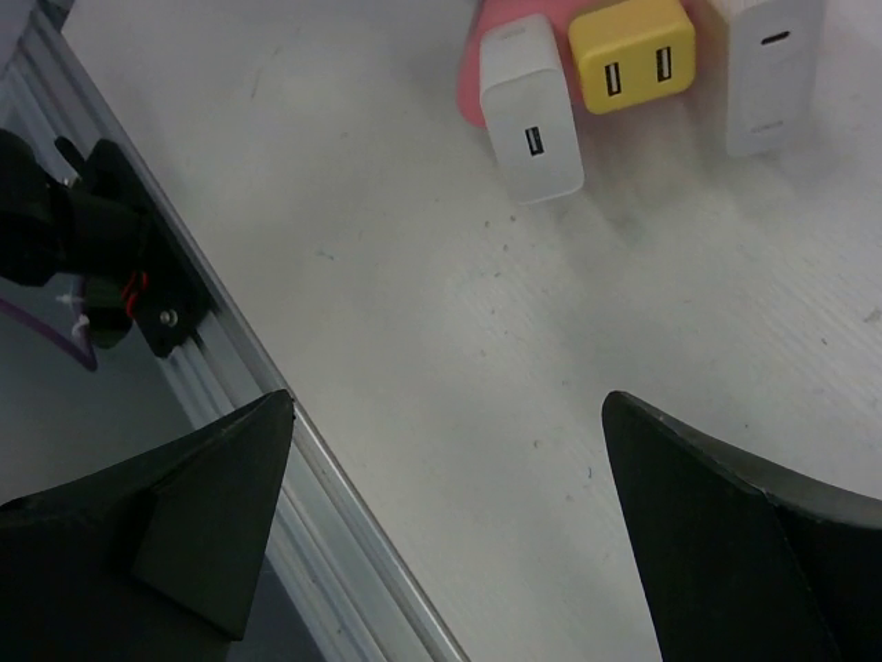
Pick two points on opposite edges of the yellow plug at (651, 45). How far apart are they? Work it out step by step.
Real size ≈ 3.9 cm
Endpoints: (576, 64), (693, 36)
Size in the image = √((693 - 576)² + (64 - 36)²) = 120 px
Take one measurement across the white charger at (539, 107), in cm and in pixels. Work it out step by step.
Real size ≈ 3.0 cm
Endpoints: (486, 122), (569, 99)
Size in the image = √((569 - 486)² + (122 - 99)²) = 86 px
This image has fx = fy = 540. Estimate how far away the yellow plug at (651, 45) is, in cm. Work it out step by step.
Distance = focal length × real size / size in the image = 540 × 3.9 / 120 = 17.6 cm
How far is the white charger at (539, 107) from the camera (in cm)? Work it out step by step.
Distance = focal length × real size / size in the image = 540 × 3.0 / 86 = 18.8 cm
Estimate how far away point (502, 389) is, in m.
0.300
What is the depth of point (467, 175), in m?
0.312
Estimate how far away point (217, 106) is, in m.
0.413
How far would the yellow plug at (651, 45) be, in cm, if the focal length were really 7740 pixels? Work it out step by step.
Distance = focal length × real size / size in the image = 7740 × 3.9 / 120 = 251.6 cm
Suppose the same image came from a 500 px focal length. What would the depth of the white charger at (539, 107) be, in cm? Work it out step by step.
Distance = focal length × real size / size in the image = 500 × 3.0 / 86 = 17.4 cm
